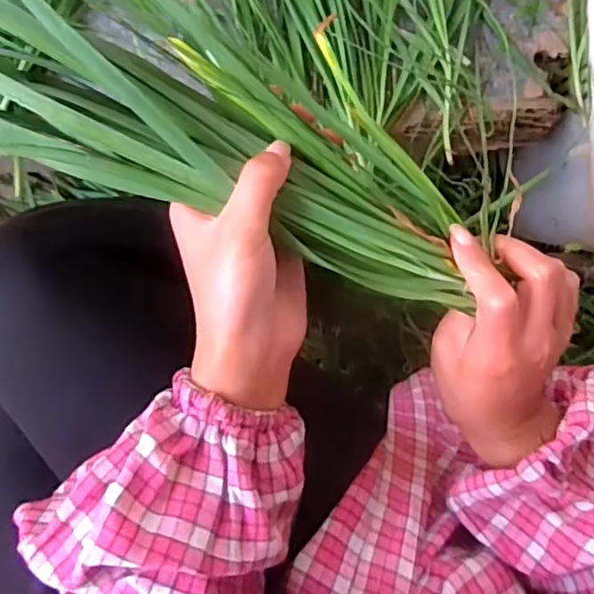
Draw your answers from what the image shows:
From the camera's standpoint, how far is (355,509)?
0.318 metres

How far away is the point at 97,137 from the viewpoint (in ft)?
0.824

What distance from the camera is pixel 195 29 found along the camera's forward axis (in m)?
0.246

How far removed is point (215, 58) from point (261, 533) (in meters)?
0.194

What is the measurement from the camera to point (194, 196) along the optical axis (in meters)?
0.260

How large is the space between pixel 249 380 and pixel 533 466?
5.33 inches

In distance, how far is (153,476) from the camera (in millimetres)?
252

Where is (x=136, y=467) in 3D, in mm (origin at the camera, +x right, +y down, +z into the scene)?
(-61, 62, 251)

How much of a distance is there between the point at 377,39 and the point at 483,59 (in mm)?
84

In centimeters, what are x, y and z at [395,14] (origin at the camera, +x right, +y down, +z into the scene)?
(7.6, -21.9, 44.3)

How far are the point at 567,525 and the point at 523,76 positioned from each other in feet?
1.014

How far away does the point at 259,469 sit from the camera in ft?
0.896

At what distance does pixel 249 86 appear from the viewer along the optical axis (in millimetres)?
255

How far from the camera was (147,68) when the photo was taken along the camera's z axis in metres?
0.254

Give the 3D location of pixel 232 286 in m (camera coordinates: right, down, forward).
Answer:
(-0.026, -0.006, 0.251)

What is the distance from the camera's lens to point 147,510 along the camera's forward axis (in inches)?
9.88
